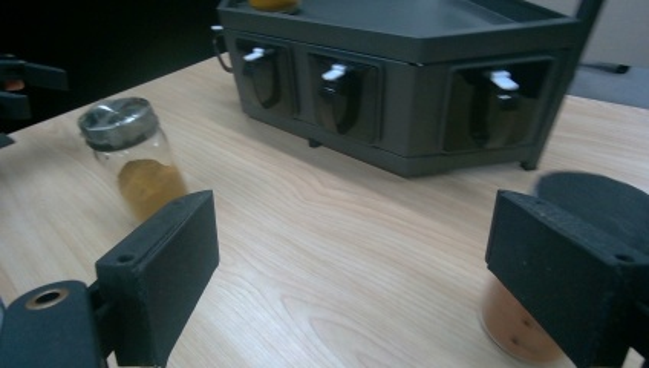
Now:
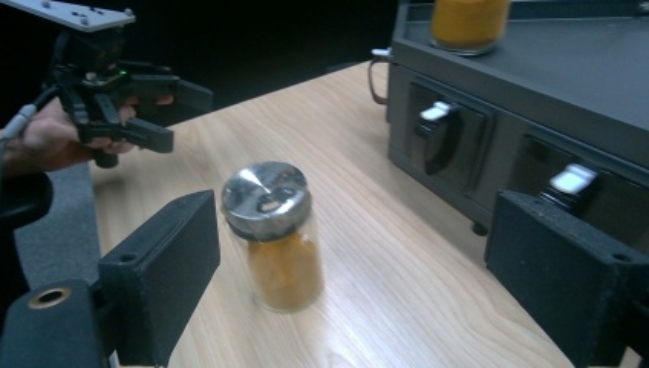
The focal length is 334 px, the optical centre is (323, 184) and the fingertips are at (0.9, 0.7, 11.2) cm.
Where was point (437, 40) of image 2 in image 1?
[254, 8]
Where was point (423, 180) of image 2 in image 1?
[269, 120]
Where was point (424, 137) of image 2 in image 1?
[250, 75]
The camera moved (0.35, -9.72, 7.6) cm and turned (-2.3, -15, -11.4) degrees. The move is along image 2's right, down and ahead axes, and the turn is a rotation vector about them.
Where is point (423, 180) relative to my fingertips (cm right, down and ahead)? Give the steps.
Same point in image 1: (269, 120)
Lens distortion: small
Without the rotation = (269, 120) rotated by (2.3, 15, 11.4) degrees = (372, 105)
Parallax in y = 105 - 180 = -75 px
Pixels from centre = 105 - 184 = -79 px
Depth = (focal length * move down - pixels from centre * move ahead) / parallax = (334 * (-9.72) - (-79) * 7.6) / (-75) = (-3246.48 - (-600.4)) / (-75) = -2646.08 / (-75) = 35.3 cm
Right of the camera = (x - centre x) * depth / focal length = (423 - 323) * 35.3 / 334 = 10.6 cm
Down from the camera = (y - centre y) * depth / focal length = (180 - 184) * 35.3 / 334 = -0.4 cm
Offset = (right, down, depth) - fingertips = (10.6, -0.4, 35.3) - (0.9, 0.7, 11.2) = (9.7, -1.1, 24.1) cm
If I closed now, would that point be between the fingertips? no
